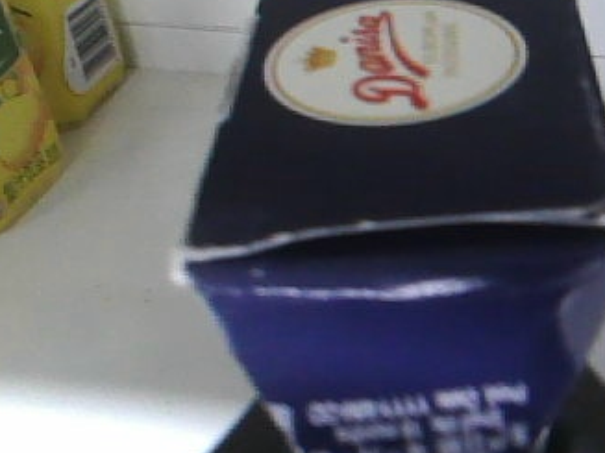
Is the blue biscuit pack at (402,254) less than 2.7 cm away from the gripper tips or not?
no

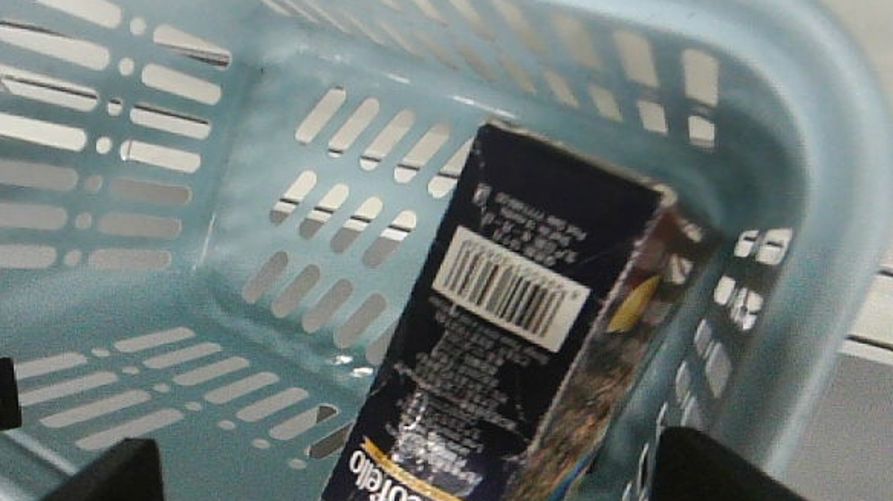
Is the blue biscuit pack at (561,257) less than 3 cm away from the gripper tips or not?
no

